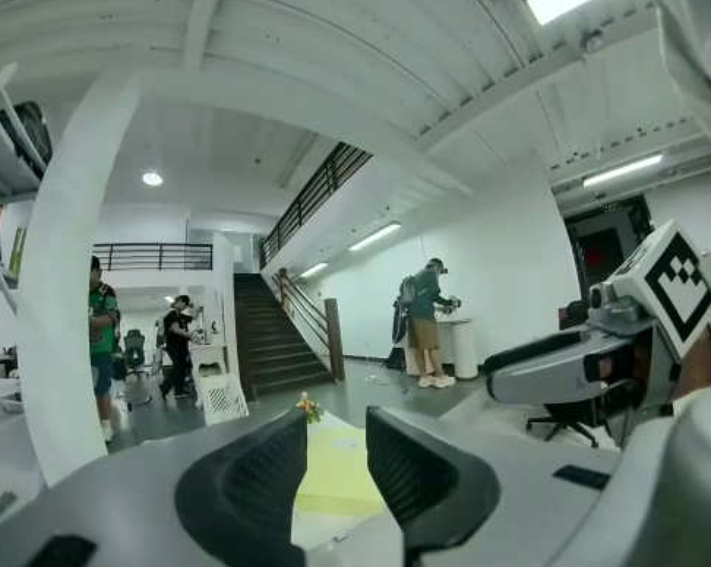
Query: Estimate the camera's range to the surface at [220, 114].
Result: About 3.88 metres from the camera.
Query: camera-to-surface at [168, 221] minus camera-to-surface at [441, 138]?
Result: My estimate is 3.34 metres.
Query: From this vantage point, how far off is the surface at [319, 358]?
Result: Depth: 3.48 metres.
Query: Please determine how far apart the surface at [168, 221] and the surface at [212, 325] are.
Result: About 4.51 metres.
